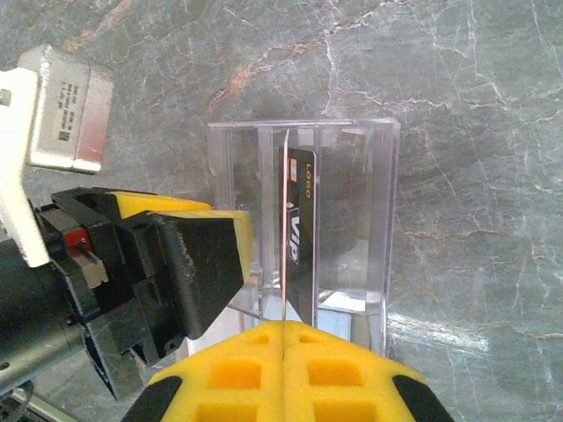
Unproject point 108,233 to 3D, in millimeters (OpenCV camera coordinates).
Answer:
(-71, 10, 137)

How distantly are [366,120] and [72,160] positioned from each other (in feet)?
0.46

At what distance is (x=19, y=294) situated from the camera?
0.12 meters

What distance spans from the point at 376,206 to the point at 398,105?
0.06 meters

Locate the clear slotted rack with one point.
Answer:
(352, 211)

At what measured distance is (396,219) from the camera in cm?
19.2

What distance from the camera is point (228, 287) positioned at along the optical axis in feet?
0.55

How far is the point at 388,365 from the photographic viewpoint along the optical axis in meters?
0.07

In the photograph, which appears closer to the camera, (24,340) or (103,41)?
(24,340)

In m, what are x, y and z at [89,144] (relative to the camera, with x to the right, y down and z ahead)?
(-0.073, -0.024, 0.128)

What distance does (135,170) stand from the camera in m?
0.27

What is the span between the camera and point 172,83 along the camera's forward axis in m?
0.24

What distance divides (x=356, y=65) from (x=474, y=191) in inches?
3.54

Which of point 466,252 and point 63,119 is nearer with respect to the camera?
point 63,119

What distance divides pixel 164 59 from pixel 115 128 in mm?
73

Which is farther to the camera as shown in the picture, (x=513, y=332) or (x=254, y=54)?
(x=254, y=54)

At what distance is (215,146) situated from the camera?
0.772 feet

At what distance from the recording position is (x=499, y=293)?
0.581 ft
